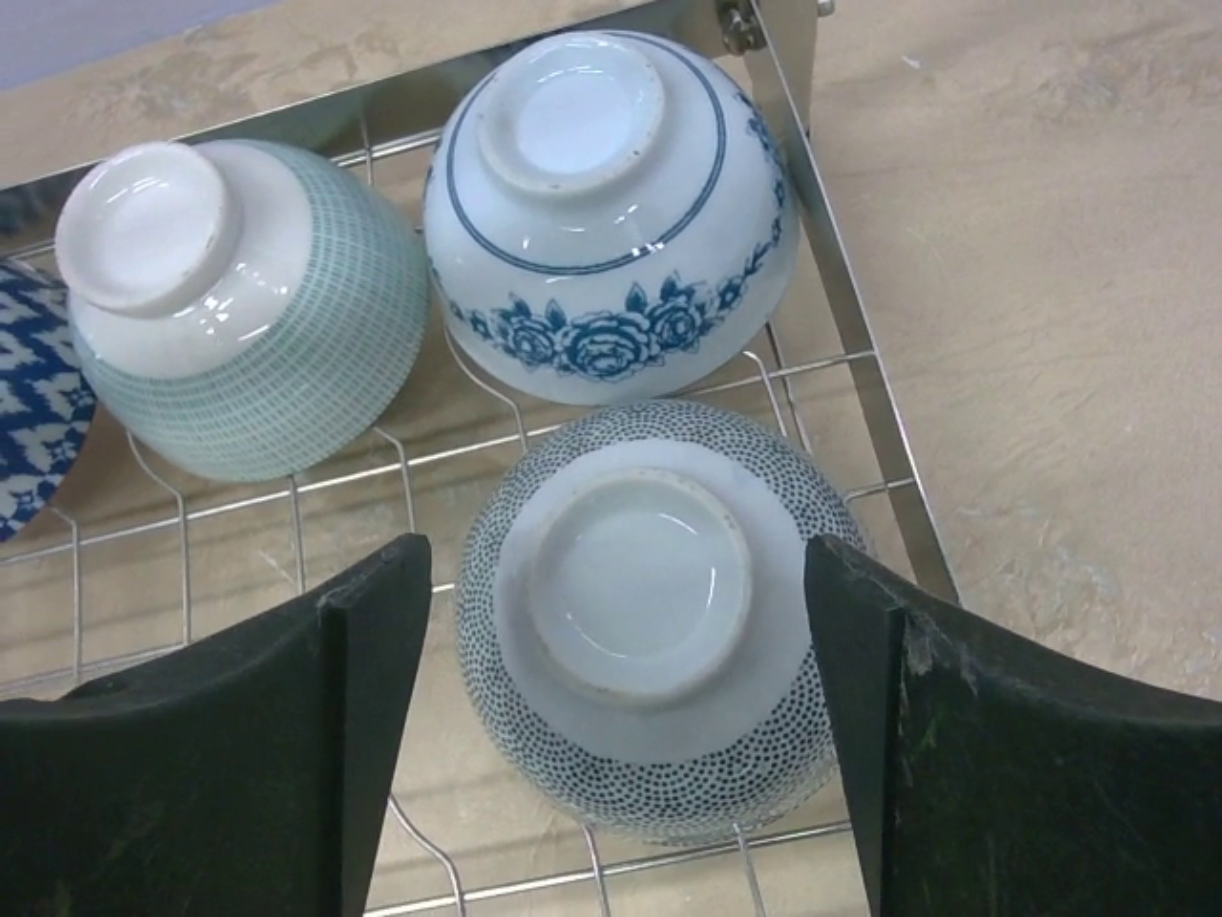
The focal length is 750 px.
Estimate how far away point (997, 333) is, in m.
0.266
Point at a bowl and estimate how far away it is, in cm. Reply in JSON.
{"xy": [613, 214], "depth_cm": 18.6}
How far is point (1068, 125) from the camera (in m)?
0.286
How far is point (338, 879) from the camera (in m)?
0.100
